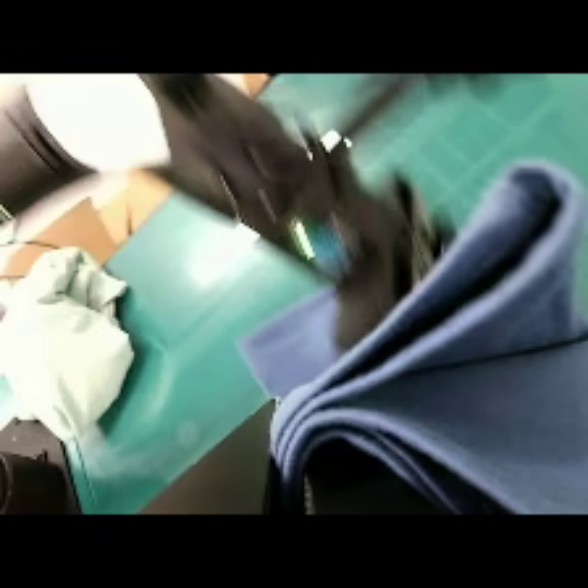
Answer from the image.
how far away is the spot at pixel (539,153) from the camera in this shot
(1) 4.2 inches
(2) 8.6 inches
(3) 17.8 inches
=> (3) 17.8 inches
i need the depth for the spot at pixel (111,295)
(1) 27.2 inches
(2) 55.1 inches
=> (1) 27.2 inches
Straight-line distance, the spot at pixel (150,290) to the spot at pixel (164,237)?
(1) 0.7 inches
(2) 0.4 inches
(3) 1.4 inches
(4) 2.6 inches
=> (4) 2.6 inches
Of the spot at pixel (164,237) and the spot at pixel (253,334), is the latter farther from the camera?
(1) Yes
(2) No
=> (2) No
